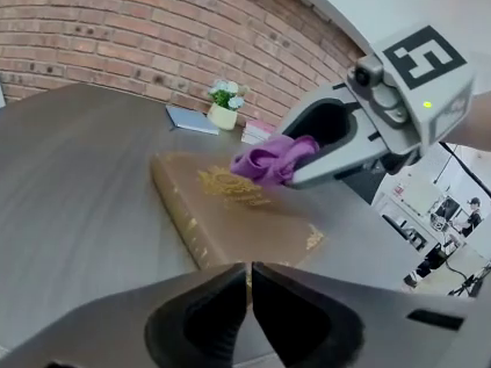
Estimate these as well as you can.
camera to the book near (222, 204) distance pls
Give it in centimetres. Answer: 18.9 cm
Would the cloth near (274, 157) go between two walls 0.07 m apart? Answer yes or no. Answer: yes
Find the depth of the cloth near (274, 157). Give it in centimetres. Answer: 15.8 cm
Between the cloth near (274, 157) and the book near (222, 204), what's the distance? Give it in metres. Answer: 0.078 m
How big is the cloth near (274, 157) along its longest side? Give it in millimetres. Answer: 80 mm
